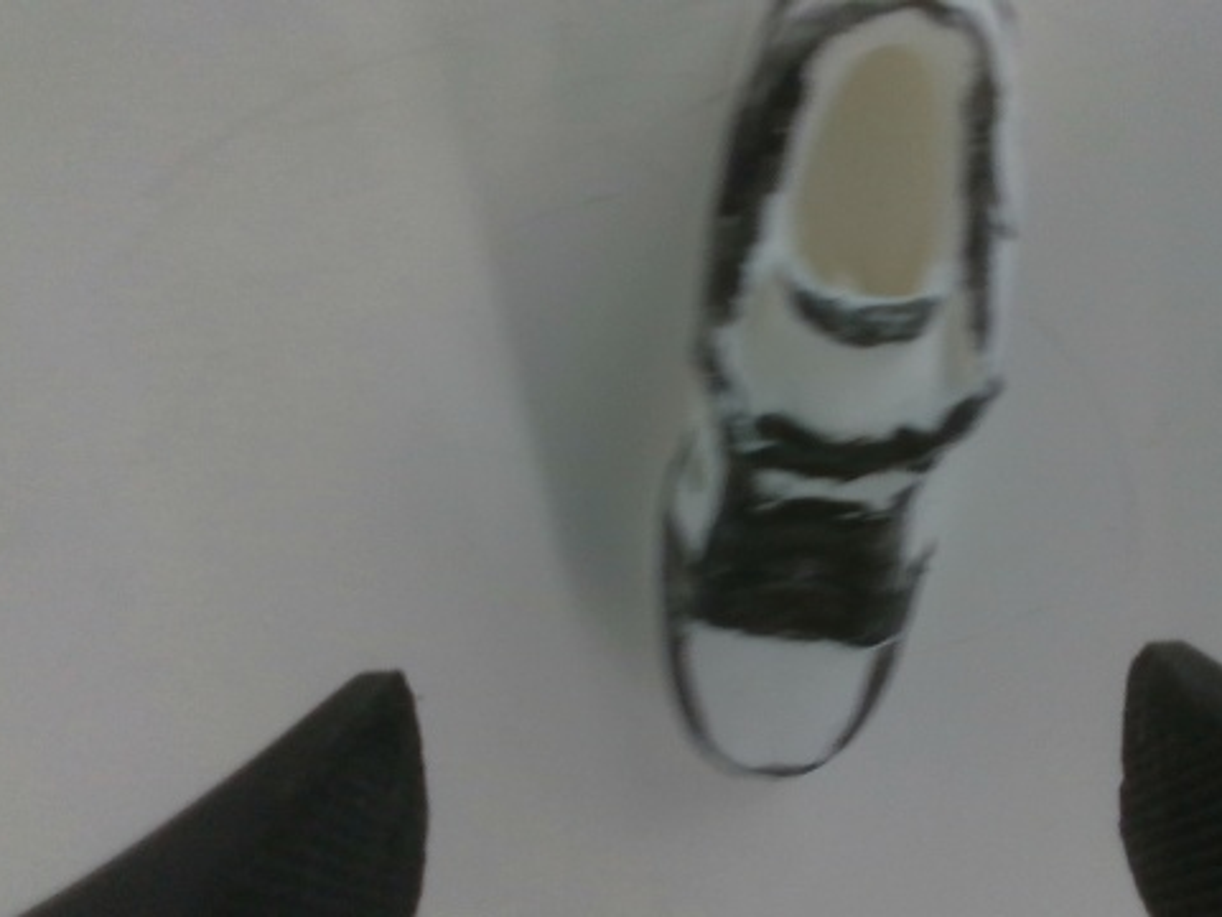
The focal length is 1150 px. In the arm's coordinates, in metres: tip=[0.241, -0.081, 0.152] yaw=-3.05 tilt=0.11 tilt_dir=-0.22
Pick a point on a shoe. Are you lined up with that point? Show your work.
Shoe: pixel (836, 538)
Spot straight below the gripper: (814, 484)
Gap right in the image ≈ 0.003 m
Gap up in the image ≈ -0.011 m
Image right, in the arm's axes = (cos(yaw), sin(yaw)) = (cos(-3.05), sin(-3.05)) = (-0.996, -0.091)
Image up, in the arm's axes = (-sin(yaw), cos(yaw)) = (0.091, -0.996)
Move = gap right · image right + gap up · image up = 0.003 · (-0.996, -0.091) + (-0.011) · (0.091, -0.996) = (-0.004, 0.011) m
Goal = tip + move = (0.241, -0.081) + (-0.004, 0.011) = (0.237, -0.070) m
Length of the move = √((-0.004)² + 0.011²) = 0.012 m
Lined up (within 0.02 m)? 0.012 < 0.02, so yes
